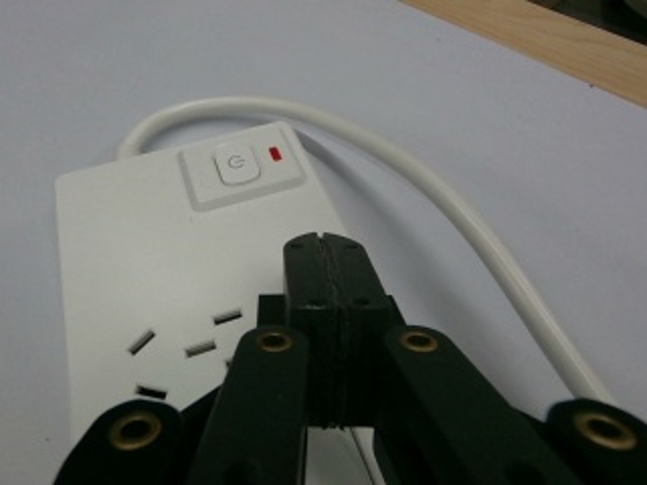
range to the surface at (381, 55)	23 cm
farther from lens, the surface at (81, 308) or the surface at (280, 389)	The surface at (81, 308)
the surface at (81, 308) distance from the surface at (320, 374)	8 cm
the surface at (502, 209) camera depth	18 cm
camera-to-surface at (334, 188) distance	18 cm
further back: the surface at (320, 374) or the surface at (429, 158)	The surface at (429, 158)
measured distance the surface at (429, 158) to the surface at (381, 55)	7 cm
